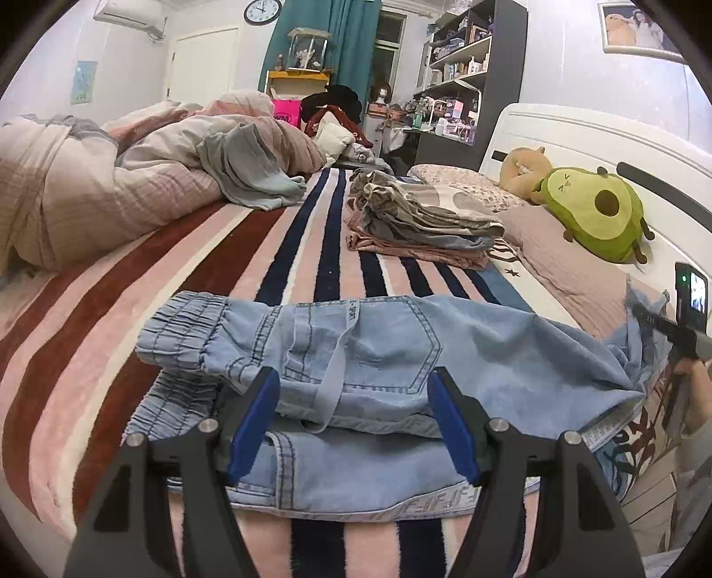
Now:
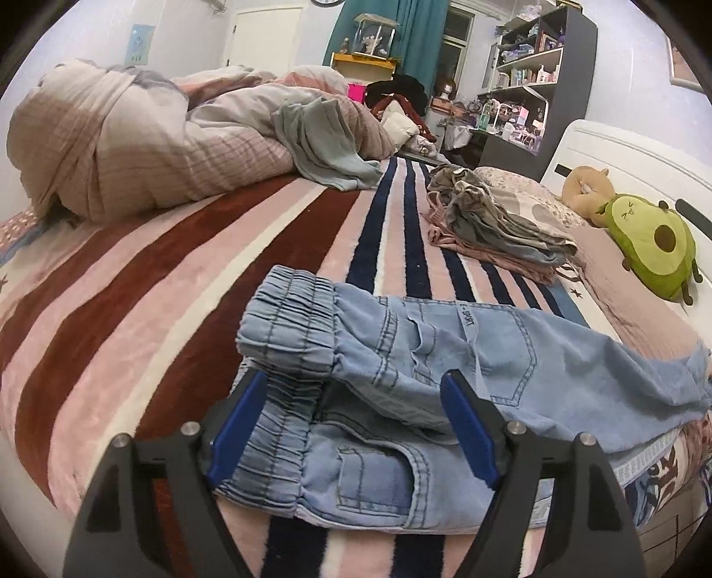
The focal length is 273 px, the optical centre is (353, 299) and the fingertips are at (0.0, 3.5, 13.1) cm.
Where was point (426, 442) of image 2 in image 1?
[302, 431]
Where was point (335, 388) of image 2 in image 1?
[226, 388]
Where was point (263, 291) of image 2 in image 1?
[159, 311]
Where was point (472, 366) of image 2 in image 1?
[354, 359]
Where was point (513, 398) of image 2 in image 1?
[412, 386]
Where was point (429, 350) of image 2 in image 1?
[306, 347]
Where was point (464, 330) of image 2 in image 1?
[347, 324]
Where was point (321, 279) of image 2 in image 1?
[216, 297]
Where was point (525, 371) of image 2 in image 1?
[426, 357]
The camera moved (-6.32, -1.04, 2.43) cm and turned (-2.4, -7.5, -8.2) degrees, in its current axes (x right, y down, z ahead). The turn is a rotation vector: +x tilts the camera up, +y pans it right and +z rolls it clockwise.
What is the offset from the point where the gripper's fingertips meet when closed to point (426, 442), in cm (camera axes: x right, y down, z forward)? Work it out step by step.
In image 1: (302, 431)
Lens distortion: too large to triangulate
Estimated depth ≈ 13.7 cm
Right of the camera ≈ 4.2 cm
Down from the camera ≈ 8.2 cm
Offset = (right, down, depth) − fingertips = (4.2, 8.2, 13.7) − (0.0, 3.5, 13.1) = (4.2, 4.7, 0.6) cm
Is that point where the fingertips would close? no
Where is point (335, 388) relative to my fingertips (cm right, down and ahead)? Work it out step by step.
In image 1: (226, 388)
Lens distortion: too large to triangulate
Estimated depth ≈ 16.4 cm
Right of the camera ≈ -1.1 cm
Down from the camera ≈ 5.6 cm
Offset = (right, down, depth) − fingertips = (-1.1, 5.6, 16.4) − (0.0, 3.5, 13.1) = (-1.1, 2.1, 3.3) cm
Is that point where the fingertips would close? no
